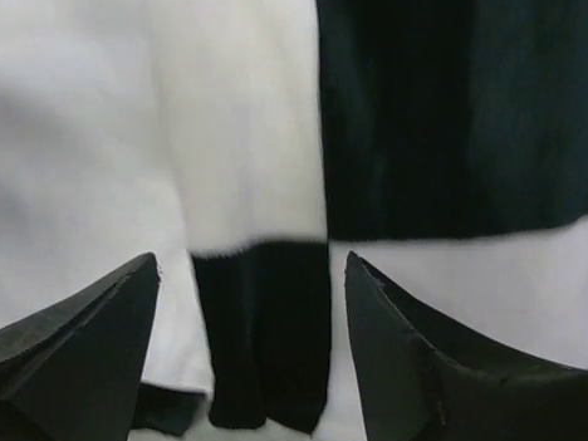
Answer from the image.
Q: State how much farther from the camera the pillowcase near (263, 323) is than the point at (392, 300). Report lengths in centimetres.
A: About 12.6 cm further away.
Q: Tell me how far into the scene the point at (195, 15) sits, measured from the camera. Report lengths in centimetres.
A: Roughly 20.2 cm from the viewpoint.
Q: Which is at less depth: the point at (410, 84) or the point at (65, 287)?
A: It's the point at (410, 84).
Q: how far away is the pillowcase near (263, 323) from the point at (65, 287)
Report lengths in centimetres.
A: About 9.8 cm, straight-line.
